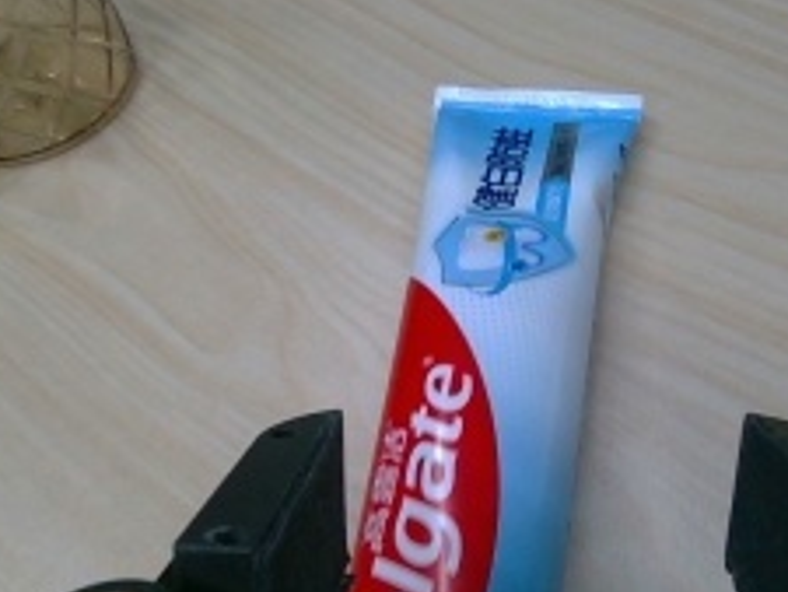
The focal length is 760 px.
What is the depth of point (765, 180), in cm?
20.7
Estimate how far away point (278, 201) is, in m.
0.224
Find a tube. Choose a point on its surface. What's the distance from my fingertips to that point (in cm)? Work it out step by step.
Where the fingertips would meet: at (524, 454), depth: about 11.2 cm
Tube: at (478, 499), depth: about 14.2 cm
Forward = object depth - fingertip depth = 14.2 - 11.2 = 3.0 cm
Right of the fingertips: about -0.6 cm
Down from the fingertips: about 1.0 cm
Straight-line distance = sqrt(forward^2 + right^2 + down^2) = sqrt(3.0^2 + (-0.6)^2 + 1.0^2) = 3.2 cm
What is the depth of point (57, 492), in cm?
18.6
